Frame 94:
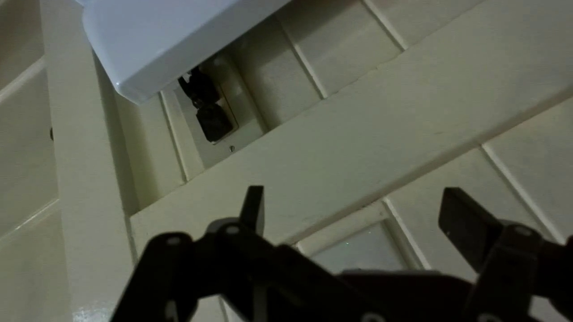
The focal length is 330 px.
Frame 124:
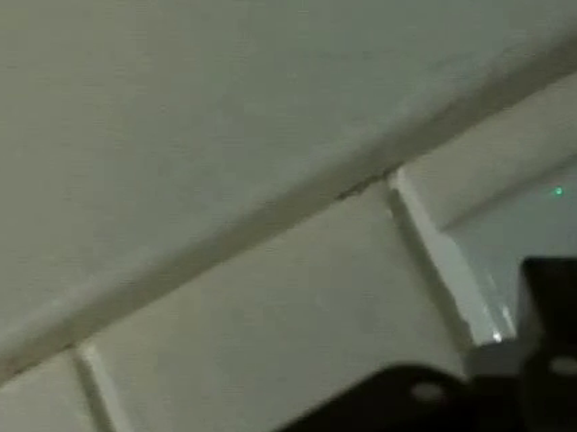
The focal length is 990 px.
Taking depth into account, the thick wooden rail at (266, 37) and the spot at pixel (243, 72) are 8 mm apart.
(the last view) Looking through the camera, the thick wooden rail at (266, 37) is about 197 mm away.
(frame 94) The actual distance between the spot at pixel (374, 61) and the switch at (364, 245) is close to 169 mm.
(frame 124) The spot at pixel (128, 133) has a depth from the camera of 209 mm.
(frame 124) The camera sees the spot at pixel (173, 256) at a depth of 205 mm.
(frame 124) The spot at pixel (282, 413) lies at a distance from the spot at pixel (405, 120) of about 69 mm.
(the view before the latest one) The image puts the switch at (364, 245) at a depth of 258 mm.
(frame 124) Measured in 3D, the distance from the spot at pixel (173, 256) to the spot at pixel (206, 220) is 11 mm.
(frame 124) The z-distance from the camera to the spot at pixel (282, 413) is 211 mm.
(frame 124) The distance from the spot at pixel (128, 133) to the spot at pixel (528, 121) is 82 mm.
